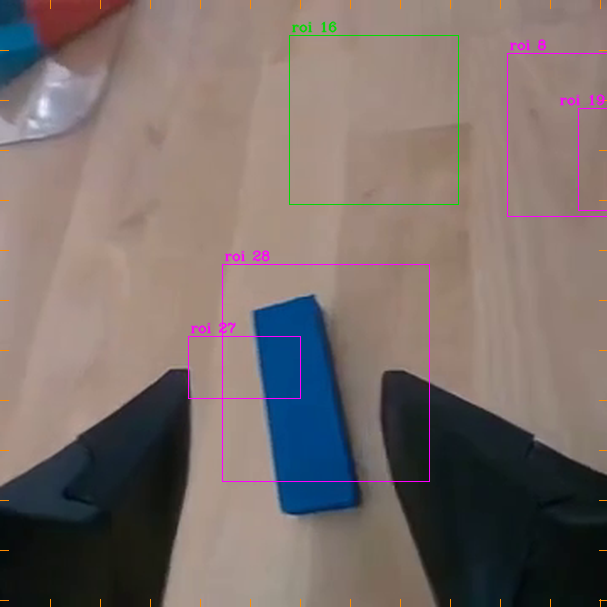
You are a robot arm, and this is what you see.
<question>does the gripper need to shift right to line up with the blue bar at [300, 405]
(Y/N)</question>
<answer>Y</answer>
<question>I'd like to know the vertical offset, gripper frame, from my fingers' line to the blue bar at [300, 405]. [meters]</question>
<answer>down by 0.037 meters</answer>
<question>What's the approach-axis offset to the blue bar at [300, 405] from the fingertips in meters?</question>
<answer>0.063 meters</answer>
